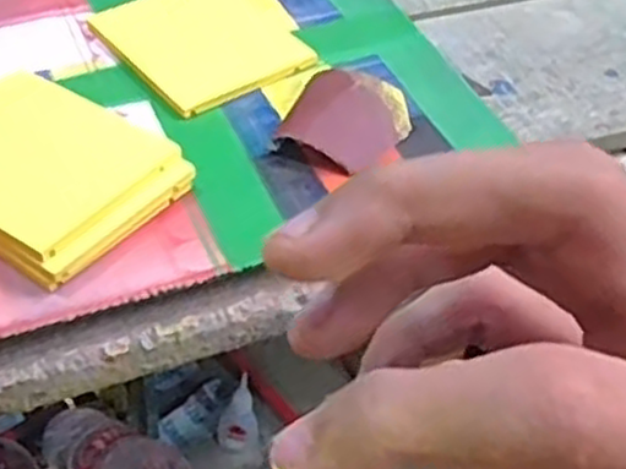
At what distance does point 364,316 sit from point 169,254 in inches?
14.38

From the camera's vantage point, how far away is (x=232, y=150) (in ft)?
1.88

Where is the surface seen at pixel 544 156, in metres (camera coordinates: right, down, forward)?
(0.035, -0.012, 0.137)

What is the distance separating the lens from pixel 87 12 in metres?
0.69

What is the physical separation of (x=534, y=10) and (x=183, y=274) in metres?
0.39

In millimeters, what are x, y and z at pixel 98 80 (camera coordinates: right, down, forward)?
(-149, -107, 629)

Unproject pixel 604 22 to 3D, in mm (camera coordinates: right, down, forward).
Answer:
(224, -163, 709)

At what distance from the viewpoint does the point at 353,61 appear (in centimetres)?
64.2

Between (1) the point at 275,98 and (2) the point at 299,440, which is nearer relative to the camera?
(2) the point at 299,440

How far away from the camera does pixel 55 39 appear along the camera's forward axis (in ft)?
2.18

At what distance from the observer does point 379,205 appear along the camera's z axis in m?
0.14

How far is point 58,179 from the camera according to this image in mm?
516

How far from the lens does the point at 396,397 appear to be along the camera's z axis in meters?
0.12

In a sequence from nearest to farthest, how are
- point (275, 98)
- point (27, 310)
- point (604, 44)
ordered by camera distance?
point (27, 310) → point (275, 98) → point (604, 44)

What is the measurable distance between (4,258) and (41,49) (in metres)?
0.22

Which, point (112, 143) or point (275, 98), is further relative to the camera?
point (275, 98)

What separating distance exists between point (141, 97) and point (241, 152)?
0.299 ft

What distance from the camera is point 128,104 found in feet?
1.99

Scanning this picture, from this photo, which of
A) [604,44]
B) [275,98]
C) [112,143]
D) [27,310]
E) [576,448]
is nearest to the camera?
[576,448]

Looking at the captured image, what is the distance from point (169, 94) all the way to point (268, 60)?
0.08 m

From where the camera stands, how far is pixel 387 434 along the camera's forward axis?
0.403 ft

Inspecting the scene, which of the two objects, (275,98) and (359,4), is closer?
(275,98)

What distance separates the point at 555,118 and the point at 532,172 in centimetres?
50.6
